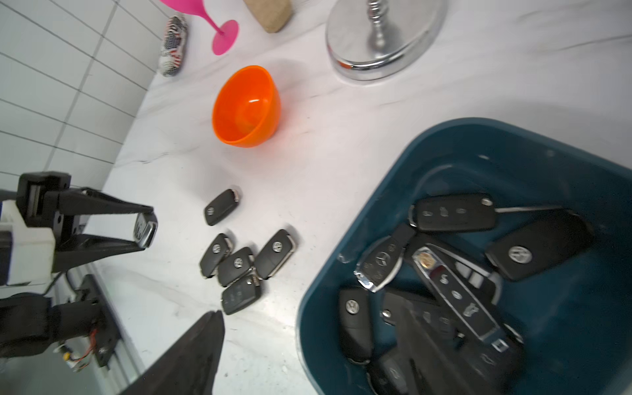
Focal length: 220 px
How do I reposition the tool tip sideways and up or down so it's aimed at the storage box located at (513, 143)? Measure in millimetres.
155 millimetres to the right, then 47 millimetres up
How much left-right adjustment before the fingers are lined up with the held key located at (145, 232)? Measure in millimetres.
193 millimetres to the left
Tell me the distance between the camera and the held key located at (145, 232). Measure in millimetres.
261 millimetres
Along the approach direction, how far is the storage box located at (513, 143) past the fingertips? Measure in millimetres.
105 millimetres
